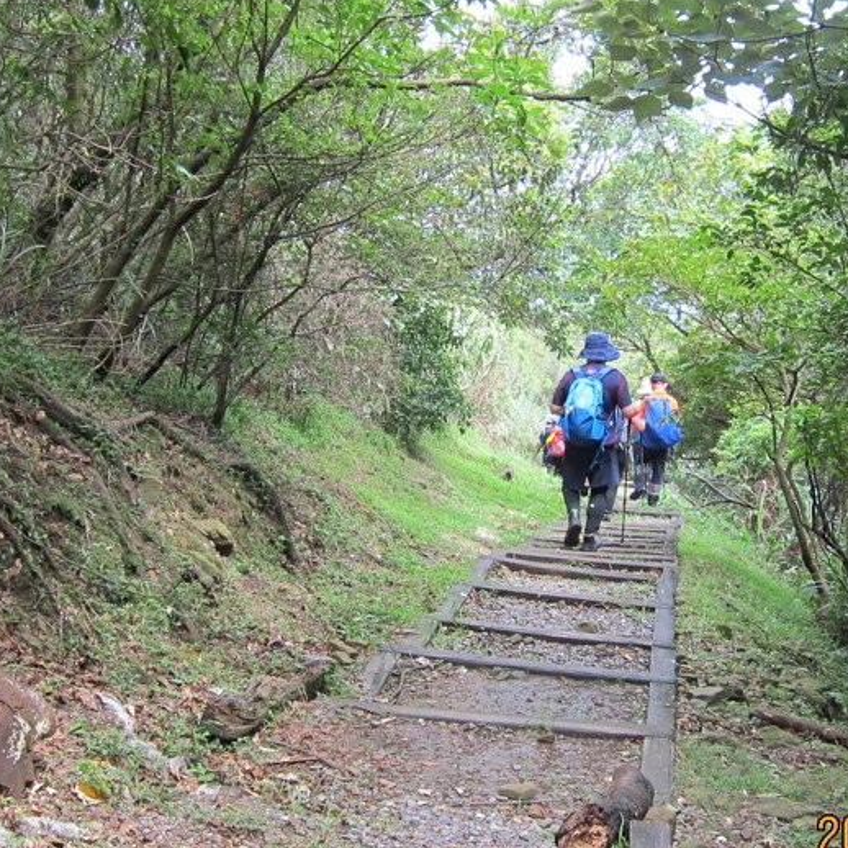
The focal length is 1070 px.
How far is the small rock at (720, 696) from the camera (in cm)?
613.7
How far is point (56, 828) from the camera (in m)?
3.332
